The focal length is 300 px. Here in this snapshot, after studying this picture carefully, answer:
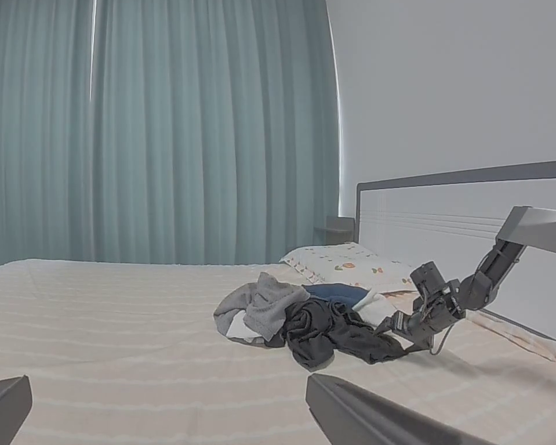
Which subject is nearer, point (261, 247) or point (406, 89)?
point (406, 89)

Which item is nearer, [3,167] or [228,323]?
[228,323]

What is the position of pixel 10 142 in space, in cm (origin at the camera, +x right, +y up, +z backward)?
(-185.4, 62.6, -153.4)

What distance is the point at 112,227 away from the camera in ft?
5.795

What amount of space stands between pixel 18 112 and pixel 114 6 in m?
1.071

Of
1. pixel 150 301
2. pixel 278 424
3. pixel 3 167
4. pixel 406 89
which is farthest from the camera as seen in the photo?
pixel 3 167

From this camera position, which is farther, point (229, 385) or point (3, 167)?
point (3, 167)

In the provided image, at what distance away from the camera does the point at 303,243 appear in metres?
2.137

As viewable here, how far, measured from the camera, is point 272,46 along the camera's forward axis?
197.6 cm

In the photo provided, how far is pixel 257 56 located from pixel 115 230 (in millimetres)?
1539

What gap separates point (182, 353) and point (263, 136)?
1.633 meters

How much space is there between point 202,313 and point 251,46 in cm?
182.9

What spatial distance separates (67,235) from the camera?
1.682 m

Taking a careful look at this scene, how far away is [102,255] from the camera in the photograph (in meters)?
1.756

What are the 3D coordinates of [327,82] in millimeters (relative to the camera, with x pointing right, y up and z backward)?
(389, 963, -2081)

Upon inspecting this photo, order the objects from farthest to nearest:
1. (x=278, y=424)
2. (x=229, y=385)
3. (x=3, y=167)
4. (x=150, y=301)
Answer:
(x=3, y=167)
(x=150, y=301)
(x=229, y=385)
(x=278, y=424)

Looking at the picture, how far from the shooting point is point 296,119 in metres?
2.055

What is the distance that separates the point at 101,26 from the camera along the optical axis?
5.458 feet

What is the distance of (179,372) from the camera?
524 mm

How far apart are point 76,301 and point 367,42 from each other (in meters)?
1.927

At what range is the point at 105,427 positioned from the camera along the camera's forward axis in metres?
0.329

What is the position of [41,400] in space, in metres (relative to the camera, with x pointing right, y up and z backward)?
(-0.362, -0.301, -0.337)

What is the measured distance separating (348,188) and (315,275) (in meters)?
0.855
